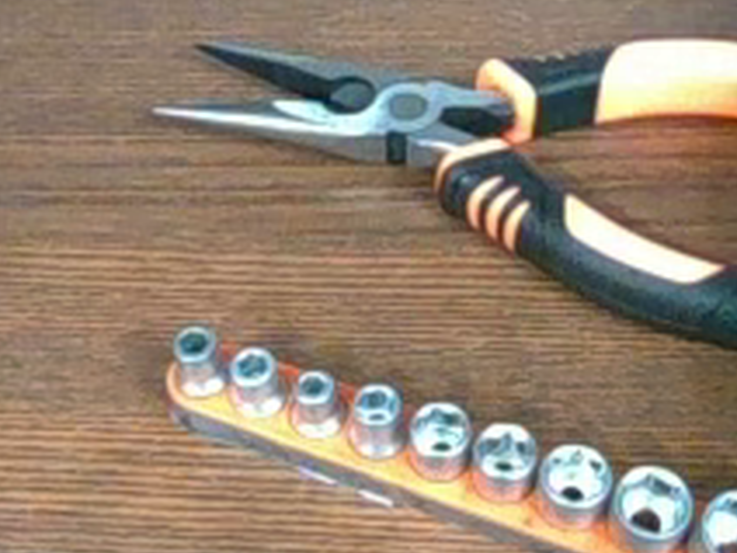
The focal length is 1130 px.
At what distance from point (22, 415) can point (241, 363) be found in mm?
52

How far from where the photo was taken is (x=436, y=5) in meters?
0.309

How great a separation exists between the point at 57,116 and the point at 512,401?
0.138 meters

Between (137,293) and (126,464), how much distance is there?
0.043m

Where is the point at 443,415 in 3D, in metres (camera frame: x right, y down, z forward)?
(0.014, 0.026, 0.208)

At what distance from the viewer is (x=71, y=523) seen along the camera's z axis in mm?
219

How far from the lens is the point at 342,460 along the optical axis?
21.3cm

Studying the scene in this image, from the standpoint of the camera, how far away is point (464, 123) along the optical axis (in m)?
0.269

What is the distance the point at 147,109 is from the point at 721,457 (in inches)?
6.39

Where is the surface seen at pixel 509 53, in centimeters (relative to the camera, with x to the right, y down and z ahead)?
(3.6, -5.6, 29.5)

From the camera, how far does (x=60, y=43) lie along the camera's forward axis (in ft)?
1.002

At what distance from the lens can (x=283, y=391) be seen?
0.718 ft

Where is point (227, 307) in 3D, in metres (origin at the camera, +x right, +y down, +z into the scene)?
(-0.031, 0.007, 0.249)

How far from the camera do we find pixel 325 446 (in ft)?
0.704

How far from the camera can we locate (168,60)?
0.300 m

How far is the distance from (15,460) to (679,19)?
0.652 ft

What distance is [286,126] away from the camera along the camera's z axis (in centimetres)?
27.1

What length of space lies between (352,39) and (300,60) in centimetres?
2.5
